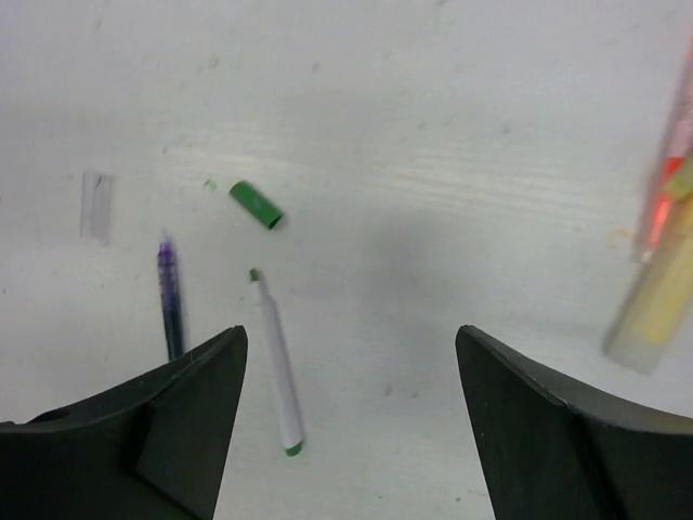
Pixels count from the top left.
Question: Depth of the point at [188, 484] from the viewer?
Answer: ~3.8 in

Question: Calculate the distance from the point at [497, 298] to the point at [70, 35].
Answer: ~11.4 in

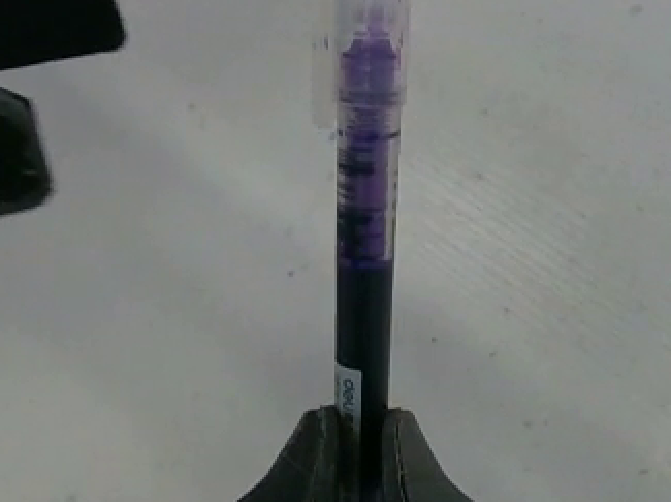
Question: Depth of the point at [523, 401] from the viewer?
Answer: ~11.9 in

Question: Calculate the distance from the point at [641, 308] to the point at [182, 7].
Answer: ~10.4 in

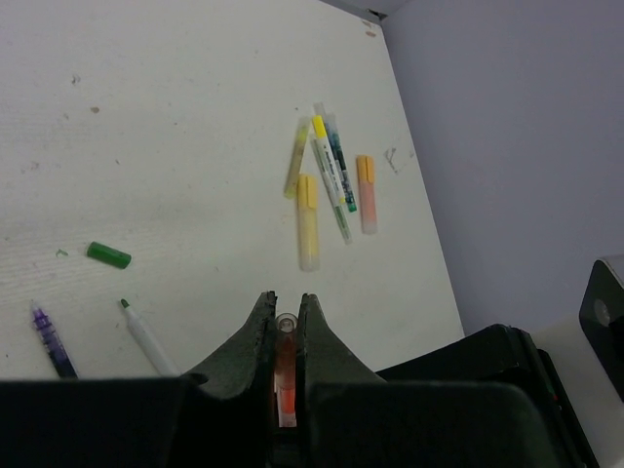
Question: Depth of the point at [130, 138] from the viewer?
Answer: ~13.2 in

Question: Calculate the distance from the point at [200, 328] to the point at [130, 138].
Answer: ~7.1 in

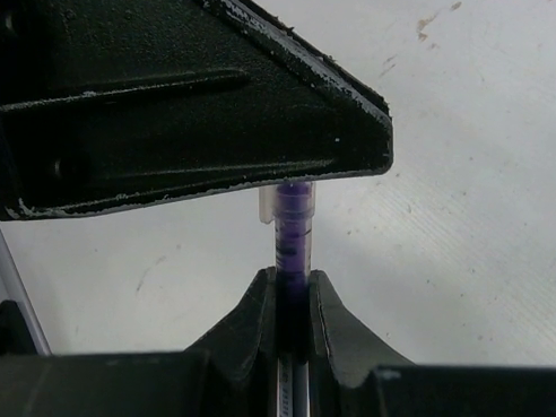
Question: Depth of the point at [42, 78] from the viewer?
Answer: ~3.6 in

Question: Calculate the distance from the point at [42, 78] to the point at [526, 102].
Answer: ~12.9 in

